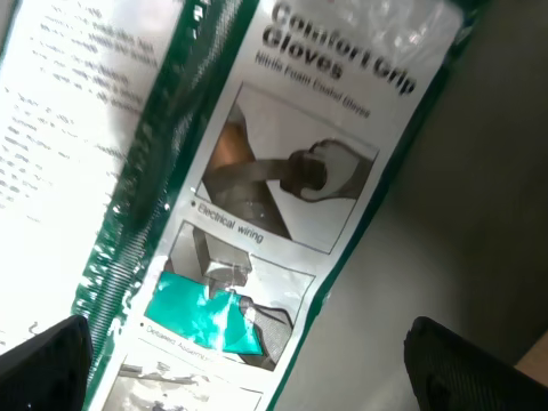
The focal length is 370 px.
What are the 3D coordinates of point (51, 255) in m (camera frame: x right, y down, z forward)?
(-0.078, 0.017, 0.123)

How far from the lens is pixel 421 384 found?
90mm

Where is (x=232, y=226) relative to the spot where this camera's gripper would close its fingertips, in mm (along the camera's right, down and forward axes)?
(-6, -27, 29)

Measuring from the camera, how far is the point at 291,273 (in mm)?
128

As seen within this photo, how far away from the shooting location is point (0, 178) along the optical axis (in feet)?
0.388

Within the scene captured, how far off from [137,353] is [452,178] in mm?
125

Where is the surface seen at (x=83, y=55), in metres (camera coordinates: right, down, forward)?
(-0.061, -0.048, 0.113)

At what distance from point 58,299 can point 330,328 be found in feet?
0.320

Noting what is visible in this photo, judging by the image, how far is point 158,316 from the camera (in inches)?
5.02

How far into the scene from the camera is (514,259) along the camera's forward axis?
131 millimetres

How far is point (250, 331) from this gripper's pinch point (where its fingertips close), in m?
0.038

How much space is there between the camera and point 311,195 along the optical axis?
124 mm

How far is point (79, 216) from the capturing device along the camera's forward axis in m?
0.122

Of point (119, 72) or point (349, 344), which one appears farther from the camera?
point (349, 344)

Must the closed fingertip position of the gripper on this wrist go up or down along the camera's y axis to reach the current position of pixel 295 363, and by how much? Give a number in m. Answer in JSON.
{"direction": "down", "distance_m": 0.024}

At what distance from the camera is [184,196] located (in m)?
0.121

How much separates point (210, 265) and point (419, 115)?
8.4 centimetres

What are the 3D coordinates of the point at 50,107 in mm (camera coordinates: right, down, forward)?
(-73, -32, 115)

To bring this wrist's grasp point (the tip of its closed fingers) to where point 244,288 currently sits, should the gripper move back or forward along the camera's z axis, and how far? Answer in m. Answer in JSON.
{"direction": "forward", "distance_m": 0.033}

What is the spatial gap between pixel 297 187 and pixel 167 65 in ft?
0.187

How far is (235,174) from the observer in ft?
0.396

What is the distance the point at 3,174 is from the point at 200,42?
0.079m

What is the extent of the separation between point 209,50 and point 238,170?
0.126 ft
